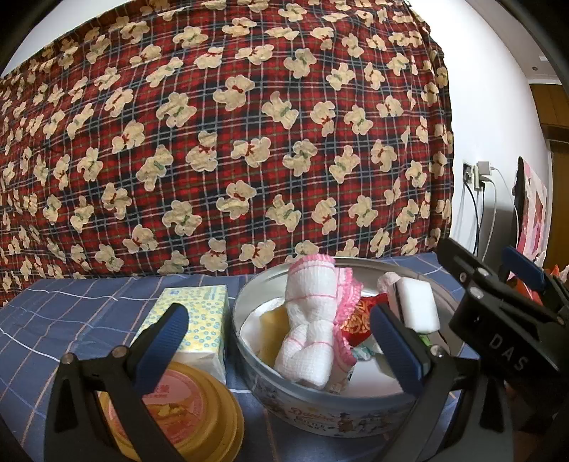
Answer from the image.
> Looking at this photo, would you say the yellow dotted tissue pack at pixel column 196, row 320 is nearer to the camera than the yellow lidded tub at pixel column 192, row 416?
no
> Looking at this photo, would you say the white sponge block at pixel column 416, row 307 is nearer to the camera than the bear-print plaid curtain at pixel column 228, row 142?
yes
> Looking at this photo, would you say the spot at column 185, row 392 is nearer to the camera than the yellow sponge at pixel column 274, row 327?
yes
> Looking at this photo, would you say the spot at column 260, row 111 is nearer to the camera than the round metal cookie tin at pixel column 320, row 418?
no
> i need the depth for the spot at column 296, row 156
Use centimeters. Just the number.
39.8
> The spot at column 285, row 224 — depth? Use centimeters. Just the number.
44.5
